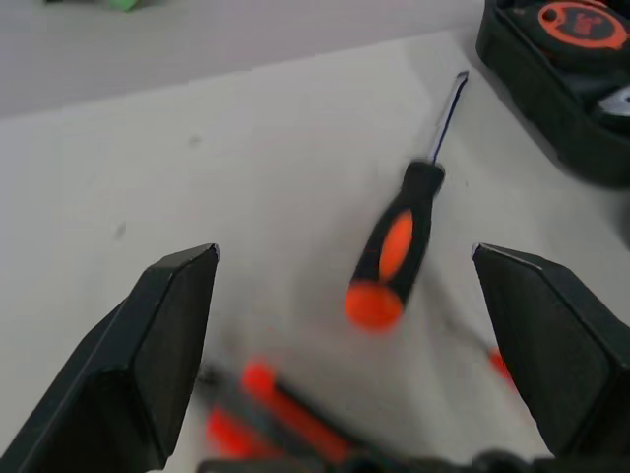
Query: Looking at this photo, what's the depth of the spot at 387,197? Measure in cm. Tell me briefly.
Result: 16.5 centimetres, roughly.
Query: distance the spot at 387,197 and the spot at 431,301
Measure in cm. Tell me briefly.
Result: Just about 4.8 centimetres.
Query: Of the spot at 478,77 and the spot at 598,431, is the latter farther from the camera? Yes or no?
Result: No.
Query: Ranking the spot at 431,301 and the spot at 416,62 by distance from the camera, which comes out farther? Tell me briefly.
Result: Looks like the spot at 416,62.
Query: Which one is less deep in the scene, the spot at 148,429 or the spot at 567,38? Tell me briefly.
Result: Closer: the spot at 148,429
